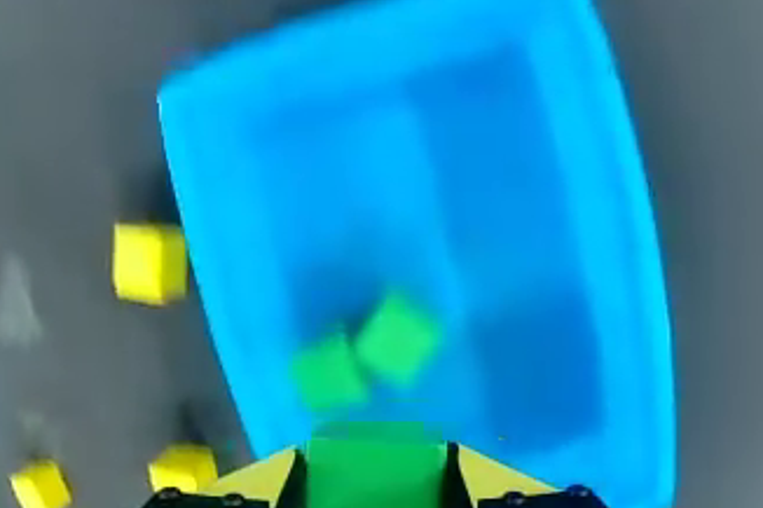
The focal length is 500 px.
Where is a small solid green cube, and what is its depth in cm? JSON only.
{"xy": [401, 335], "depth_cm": 21.1}
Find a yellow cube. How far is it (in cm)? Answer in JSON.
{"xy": [150, 277], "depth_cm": 22.5}
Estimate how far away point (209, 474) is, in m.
0.258
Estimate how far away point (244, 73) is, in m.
0.165
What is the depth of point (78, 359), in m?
0.271
